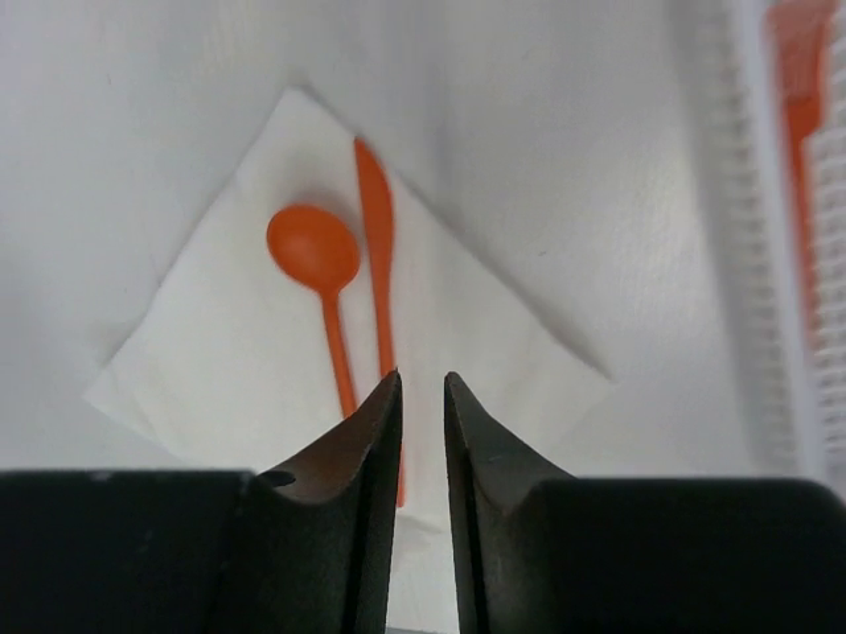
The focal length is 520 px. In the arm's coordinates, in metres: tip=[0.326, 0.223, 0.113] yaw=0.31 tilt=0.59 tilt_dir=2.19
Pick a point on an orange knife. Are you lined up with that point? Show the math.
Orange knife: at (377, 205)
Where the gripper would land: (467, 282)
Error right in the picture ≈ -0.041 m
Error up in the picture ≈ 0.034 m
Picture right, in the arm's axes = (cos(yaw), sin(yaw)) = (cos(0.31), sin(0.31)) = (0.952, 0.305)
Picture up, in the arm's axes = (-sin(yaw), cos(yaw)) = (-0.305, 0.952)
Move = error right * picture right + error up * picture up = -0.041 * (0.952, 0.305) + 0.034 * (-0.305, 0.952) = (-0.049, 0.020) m
Target = tip + move = (0.326, 0.223) + (-0.049, 0.020) = (0.277, 0.243) m
Distance to move = sqrt((-0.049)^2 + 0.020^2) = 0.053 m
Lined up (within 0.02 m)? 0.053 >= 0.02, so no
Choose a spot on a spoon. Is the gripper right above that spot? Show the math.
Spoon: at (312, 245)
Where the gripper would land: (467, 282)
Error right in the picture ≈ -0.071 m
Error up in the picture ≈ 0.017 m
Picture right, in the arm's axes = (cos(yaw), sin(yaw)) = (cos(0.31), sin(0.31)) = (0.952, 0.305)
Picture up, in the arm's axes = (-sin(yaw), cos(yaw)) = (-0.305, 0.952)
Move = error right * picture right + error up * picture up = -0.071 * (0.952, 0.305) + 0.017 * (-0.305, 0.952) = (-0.073, -0.005) m
Target = tip + move = (0.326, 0.223) + (-0.073, -0.005) = (0.253, 0.218) m
Distance to move = sqrt((-0.073)^2 + (-0.005)^2) = 0.073 m
Lined up (within 0.02 m)? 0.073 >= 0.02, so no
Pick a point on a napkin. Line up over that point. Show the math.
Napkin: at (221, 377)
Where the gripper would land: (467, 282)
Error right in the picture ≈ -0.136 m
Error up in the picture ≈ -0.061 m
Picture right, in the arm's axes = (cos(yaw), sin(yaw)) = (cos(0.31), sin(0.31)) = (0.952, 0.305)
Picture up, in the arm's axes = (-sin(yaw), cos(yaw)) = (-0.305, 0.952)
Move = error right * picture right + error up * picture up = -0.136 * (0.952, 0.305) + (-0.061) * (-0.305, 0.952) = (-0.111, -0.100) m
Target = tip + move = (0.326, 0.223) + (-0.111, -0.100) = (0.215, 0.123) m
Distance to move = sqrt((-0.111)^2 + (-0.100)^2) = 0.149 m
Lined up before moving (within 0.02 m)? 0.149 >= 0.02, so no
